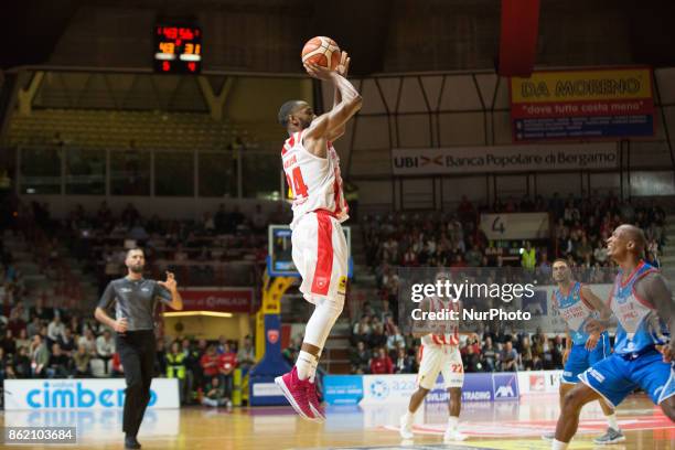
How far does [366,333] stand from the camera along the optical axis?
26078 mm

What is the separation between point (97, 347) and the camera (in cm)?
2352

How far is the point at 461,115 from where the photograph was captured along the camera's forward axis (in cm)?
3556

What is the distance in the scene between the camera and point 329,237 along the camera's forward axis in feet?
24.7

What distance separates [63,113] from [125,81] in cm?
283

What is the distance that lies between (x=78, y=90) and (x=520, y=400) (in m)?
23.8

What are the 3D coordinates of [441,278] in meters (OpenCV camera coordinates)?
(1.68, 0.86, 16.05)

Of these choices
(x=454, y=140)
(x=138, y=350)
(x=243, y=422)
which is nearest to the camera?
(x=138, y=350)

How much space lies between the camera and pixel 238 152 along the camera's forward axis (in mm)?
37156

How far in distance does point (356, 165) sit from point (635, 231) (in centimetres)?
2851

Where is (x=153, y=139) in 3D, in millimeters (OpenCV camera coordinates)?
(-7062, -3287, 38281)

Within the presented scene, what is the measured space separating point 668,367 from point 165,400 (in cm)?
1568

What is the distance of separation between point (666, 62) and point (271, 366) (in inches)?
679

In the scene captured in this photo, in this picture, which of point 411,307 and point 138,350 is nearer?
point 138,350

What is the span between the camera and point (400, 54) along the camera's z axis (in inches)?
1247

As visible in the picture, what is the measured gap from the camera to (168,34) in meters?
27.5

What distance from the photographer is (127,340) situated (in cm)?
1173

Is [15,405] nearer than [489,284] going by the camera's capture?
Yes

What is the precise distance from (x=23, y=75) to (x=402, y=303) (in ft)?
46.1

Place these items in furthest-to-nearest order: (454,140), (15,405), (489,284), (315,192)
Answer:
(454,140) > (489,284) > (15,405) > (315,192)

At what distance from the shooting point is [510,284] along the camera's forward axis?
25656mm

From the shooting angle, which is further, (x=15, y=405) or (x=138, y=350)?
(x=15, y=405)

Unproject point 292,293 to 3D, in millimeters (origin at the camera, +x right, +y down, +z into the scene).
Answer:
(-1350, 2083, 30078)
